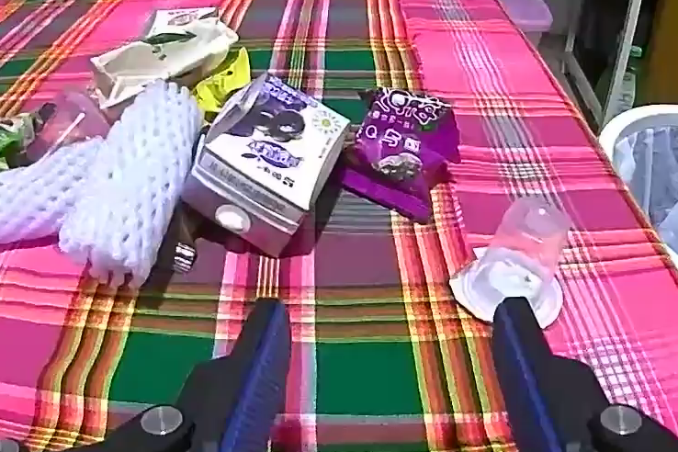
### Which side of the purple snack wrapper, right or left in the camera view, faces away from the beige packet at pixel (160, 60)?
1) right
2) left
1) right

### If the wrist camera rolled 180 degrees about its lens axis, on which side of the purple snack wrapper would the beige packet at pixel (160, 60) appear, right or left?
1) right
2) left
1) right

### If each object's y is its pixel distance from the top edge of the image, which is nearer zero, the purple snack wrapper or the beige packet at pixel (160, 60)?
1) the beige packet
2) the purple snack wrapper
1) the beige packet

